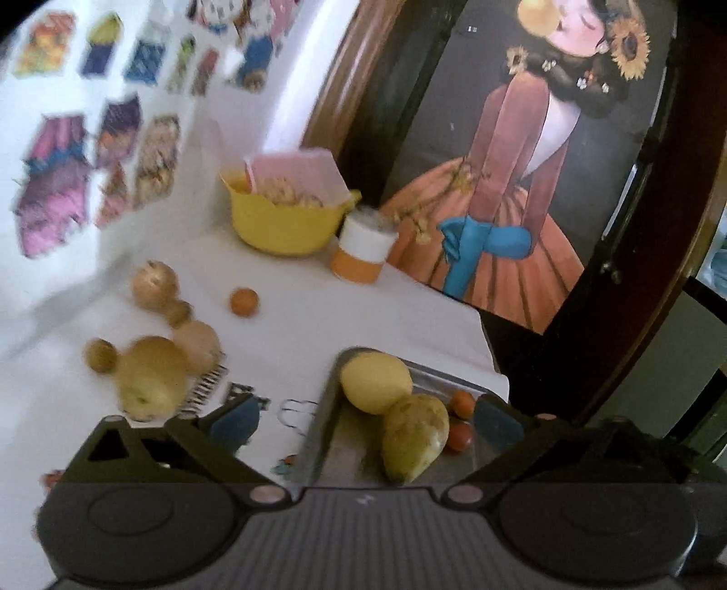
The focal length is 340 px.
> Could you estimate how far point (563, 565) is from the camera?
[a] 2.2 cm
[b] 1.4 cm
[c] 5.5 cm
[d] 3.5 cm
[d]
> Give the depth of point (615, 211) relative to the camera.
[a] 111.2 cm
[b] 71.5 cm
[b]
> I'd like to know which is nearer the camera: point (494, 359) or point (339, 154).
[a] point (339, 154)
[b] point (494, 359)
[b]
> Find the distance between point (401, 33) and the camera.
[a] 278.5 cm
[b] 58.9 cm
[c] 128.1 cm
[b]
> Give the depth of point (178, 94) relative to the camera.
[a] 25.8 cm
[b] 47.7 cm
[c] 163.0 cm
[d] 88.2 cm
[a]
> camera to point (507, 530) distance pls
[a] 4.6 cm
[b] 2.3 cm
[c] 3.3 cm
[a]
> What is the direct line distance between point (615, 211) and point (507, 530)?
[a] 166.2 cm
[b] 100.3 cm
[b]
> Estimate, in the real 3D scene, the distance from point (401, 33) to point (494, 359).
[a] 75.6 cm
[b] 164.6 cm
[a]
